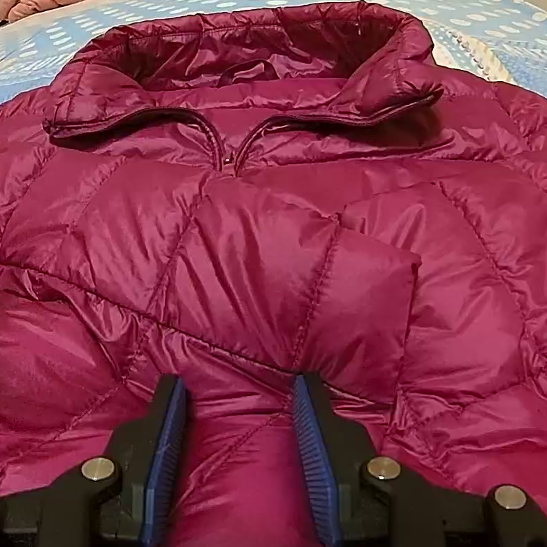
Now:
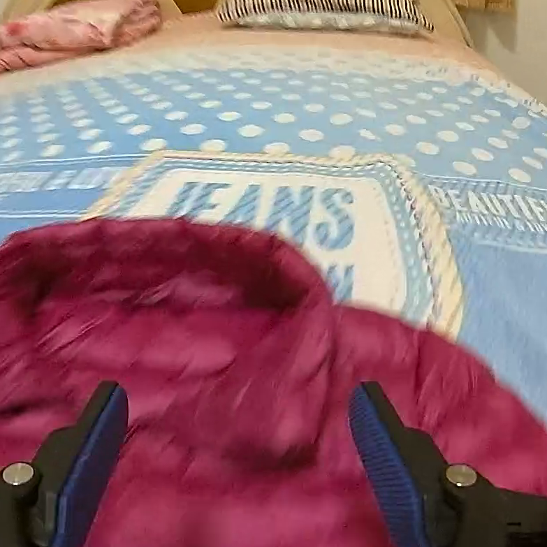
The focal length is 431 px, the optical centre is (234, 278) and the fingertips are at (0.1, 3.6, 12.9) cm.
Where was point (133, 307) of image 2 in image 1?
[232, 81]
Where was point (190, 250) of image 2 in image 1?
[283, 28]
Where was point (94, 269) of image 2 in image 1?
[190, 56]
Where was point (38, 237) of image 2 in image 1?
[136, 32]
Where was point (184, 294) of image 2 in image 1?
[281, 67]
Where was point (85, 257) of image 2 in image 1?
[182, 44]
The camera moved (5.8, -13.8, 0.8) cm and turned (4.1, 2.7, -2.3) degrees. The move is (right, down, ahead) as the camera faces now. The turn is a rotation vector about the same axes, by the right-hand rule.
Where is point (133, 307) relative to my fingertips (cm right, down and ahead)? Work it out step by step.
In image 1: (232, 81)
Lens distortion: too large to triangulate
Depth: about 27.9 cm
Right of the camera: about -6.7 cm
Down from the camera: about 1.9 cm
Offset = (right, down, depth) - fingertips = (-6.7, 1.9, 27.9) - (0.1, 3.6, 12.9) = (-6.8, -1.7, 15.0) cm
Between the fingers? no
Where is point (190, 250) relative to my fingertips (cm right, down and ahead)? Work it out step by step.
In image 1: (283, 28)
Lens distortion: too large to triangulate
Depth: about 28.0 cm
Right of the camera = (x - centre x) * depth / focal length = (190 - 234) * 28.0 / 431 = -2.9 cm
Down from the camera = (y - centre y) * depth / focal length = (250 - 278) * 28.0 / 431 = -1.8 cm
Offset = (right, down, depth) - fingertips = (-2.9, -1.8, 28.0) - (0.1, 3.6, 12.9) = (-3.0, -5.4, 15.1) cm
Between the fingers? no
